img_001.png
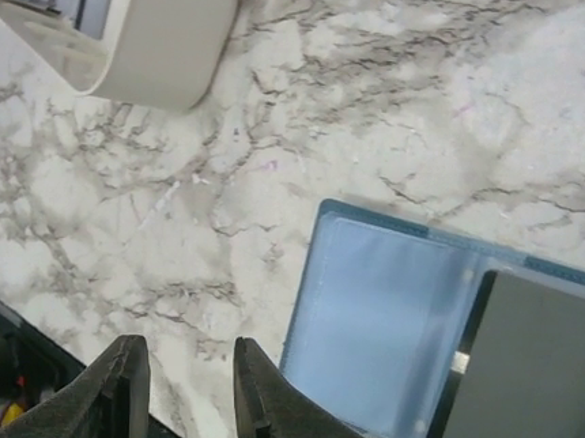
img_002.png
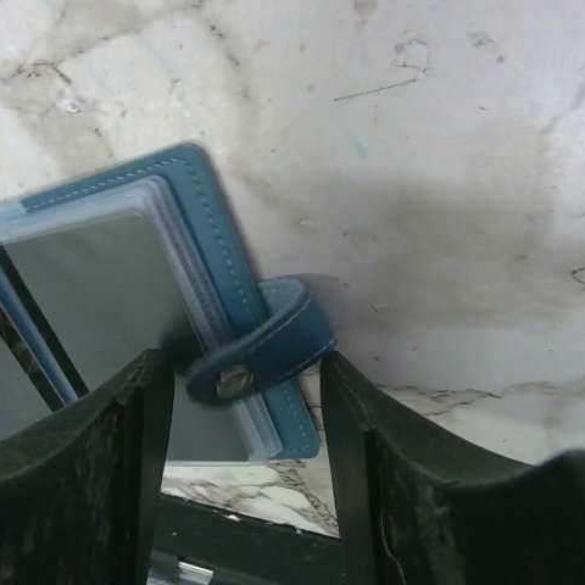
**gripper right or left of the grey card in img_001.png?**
Left.

